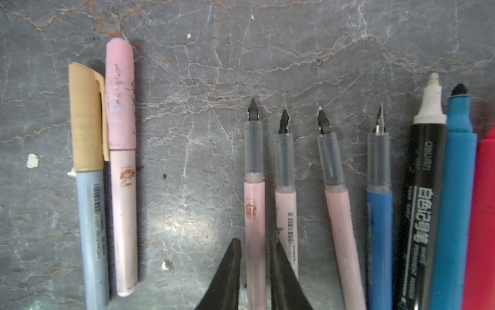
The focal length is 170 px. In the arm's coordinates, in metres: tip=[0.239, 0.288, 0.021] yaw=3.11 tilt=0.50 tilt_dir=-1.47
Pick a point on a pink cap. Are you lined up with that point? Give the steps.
Pink cap: at (119, 69)
Spot straight below the gripper: (252, 248)
Offset right in the picture ≈ -0.073 m
Offset up in the picture ≈ 0.092 m
Picture right, in the arm's axes = (cos(yaw), sin(yaw)) = (cos(3.11), sin(3.11)) = (-1.000, 0.032)
Picture up, in the arm's axes = (-sin(yaw), cos(yaw)) = (-0.032, -1.000)
Move = offset right × picture right + offset up × picture up = -0.073 × (-1.000, 0.032) + 0.092 × (-0.032, -1.000) = (0.070, -0.094) m
Target = tip + move = (0.239, 0.288) + (0.070, -0.094) = (0.309, 0.194) m
Length of the move = √(0.070² + (-0.094)²) = 0.117 m
Lined up (within 0.02 m)? 0.117 ≥ 0.02, so no
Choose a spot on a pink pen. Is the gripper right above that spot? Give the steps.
Pink pen: at (121, 117)
Spot straight below the gripper: (252, 248)
Offset right in the picture ≈ -0.073 m
Offset up in the picture ≈ 0.068 m
Picture right, in the arm's axes = (cos(yaw), sin(yaw)) = (cos(3.11), sin(3.11)) = (-1.000, 0.032)
Picture up, in the arm's axes = (-sin(yaw), cos(yaw)) = (-0.032, -1.000)
Move = offset right × picture right + offset up × picture up = -0.073 × (-1.000, 0.032) + 0.068 × (-0.032, -1.000) = (0.071, -0.070) m
Target = tip + move = (0.239, 0.288) + (0.071, -0.070) = (0.310, 0.218) m
Length of the move = √(0.071² + (-0.070)²) = 0.100 m
Lined up (within 0.02 m)? 0.100 ≥ 0.02, so no
